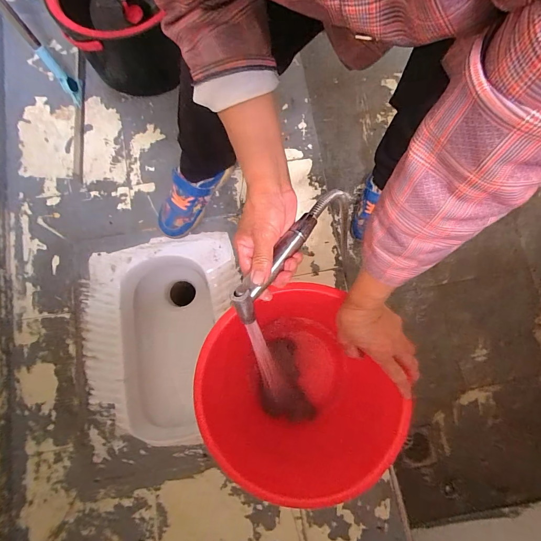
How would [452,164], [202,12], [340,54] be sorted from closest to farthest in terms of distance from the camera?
1. [452,164]
2. [202,12]
3. [340,54]

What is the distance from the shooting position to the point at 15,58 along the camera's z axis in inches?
32.86

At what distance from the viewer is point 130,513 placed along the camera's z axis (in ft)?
2.141

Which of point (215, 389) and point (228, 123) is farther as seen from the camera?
point (215, 389)

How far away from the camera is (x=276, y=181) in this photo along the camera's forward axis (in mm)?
334

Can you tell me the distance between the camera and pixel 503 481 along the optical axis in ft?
2.767

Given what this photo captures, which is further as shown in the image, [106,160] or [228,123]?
[106,160]

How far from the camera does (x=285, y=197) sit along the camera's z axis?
1.117 feet

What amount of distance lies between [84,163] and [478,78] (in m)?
0.864

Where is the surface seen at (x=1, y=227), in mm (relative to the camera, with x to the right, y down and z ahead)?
(-629, -100, 736)

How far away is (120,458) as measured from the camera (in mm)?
673

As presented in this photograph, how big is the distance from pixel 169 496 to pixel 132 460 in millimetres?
108

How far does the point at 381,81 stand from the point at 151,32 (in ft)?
2.360

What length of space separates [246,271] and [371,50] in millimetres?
288

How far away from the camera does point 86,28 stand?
676 millimetres

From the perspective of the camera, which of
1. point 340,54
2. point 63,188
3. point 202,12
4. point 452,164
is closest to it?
point 452,164

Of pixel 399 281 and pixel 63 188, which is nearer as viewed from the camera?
pixel 399 281

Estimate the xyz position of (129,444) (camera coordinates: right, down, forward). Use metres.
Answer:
(-0.306, 0.379, 0.683)

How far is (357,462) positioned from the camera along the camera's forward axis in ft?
1.496

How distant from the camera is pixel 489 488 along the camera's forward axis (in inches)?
32.82

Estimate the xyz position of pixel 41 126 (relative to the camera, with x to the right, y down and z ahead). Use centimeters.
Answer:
(-58.6, -37.0, 80.5)

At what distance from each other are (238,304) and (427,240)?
0.196 m

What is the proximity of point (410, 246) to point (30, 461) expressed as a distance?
85.5cm
